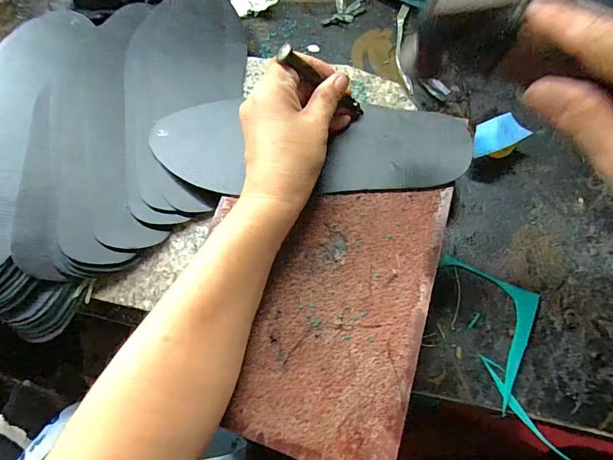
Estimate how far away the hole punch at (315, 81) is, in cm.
30.7
